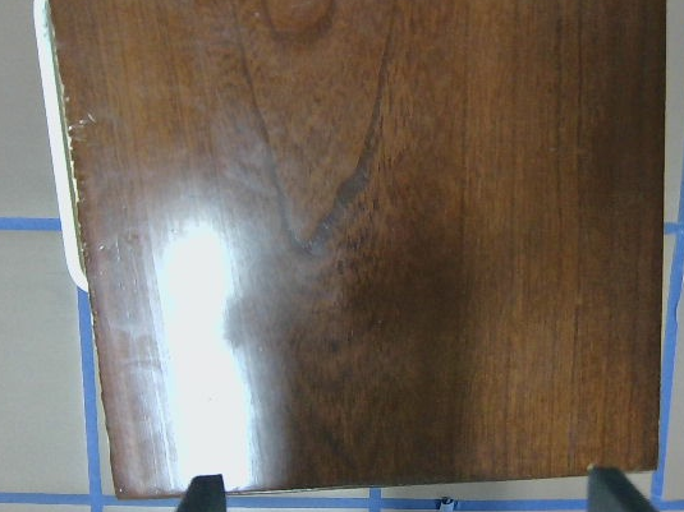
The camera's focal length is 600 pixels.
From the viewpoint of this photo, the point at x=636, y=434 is 266 mm away.
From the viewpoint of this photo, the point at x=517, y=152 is 253 mm away.
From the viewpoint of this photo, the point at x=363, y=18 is 248 mm away.
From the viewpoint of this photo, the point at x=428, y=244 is 258 mm away.
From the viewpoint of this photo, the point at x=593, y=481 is 132 mm away.
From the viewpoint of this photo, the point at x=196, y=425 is 271 mm away.
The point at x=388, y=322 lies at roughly 263 mm from the camera.
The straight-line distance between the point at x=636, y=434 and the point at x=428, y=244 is 130 mm.
